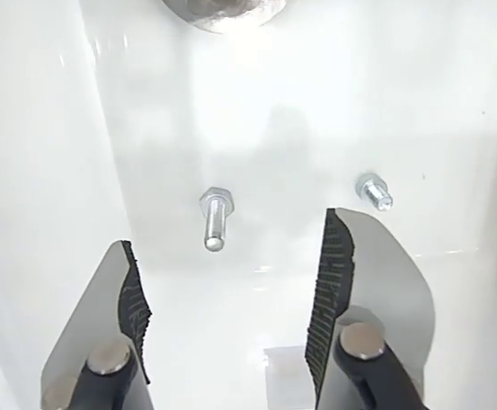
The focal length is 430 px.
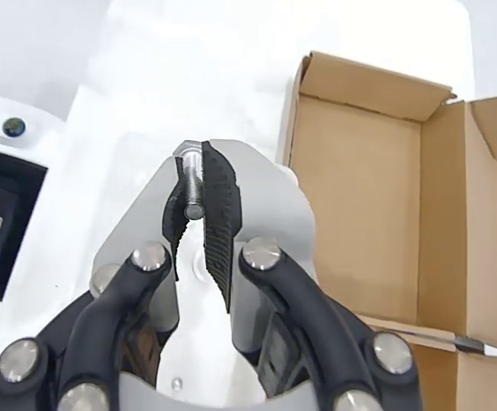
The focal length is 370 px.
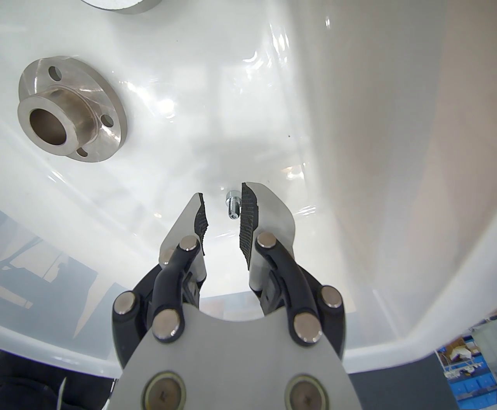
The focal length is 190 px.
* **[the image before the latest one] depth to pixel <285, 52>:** 0.54 metres
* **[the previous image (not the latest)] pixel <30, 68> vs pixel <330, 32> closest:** pixel <330, 32>
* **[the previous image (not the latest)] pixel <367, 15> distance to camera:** 0.59 metres
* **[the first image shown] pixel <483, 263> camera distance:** 0.21 metres
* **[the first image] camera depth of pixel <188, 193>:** 0.19 metres
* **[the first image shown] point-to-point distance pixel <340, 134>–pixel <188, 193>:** 0.07 metres
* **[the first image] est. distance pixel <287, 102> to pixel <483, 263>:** 0.13 metres
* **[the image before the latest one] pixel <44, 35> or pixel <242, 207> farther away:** pixel <44, 35>
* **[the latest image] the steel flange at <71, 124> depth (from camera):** 0.08 metres
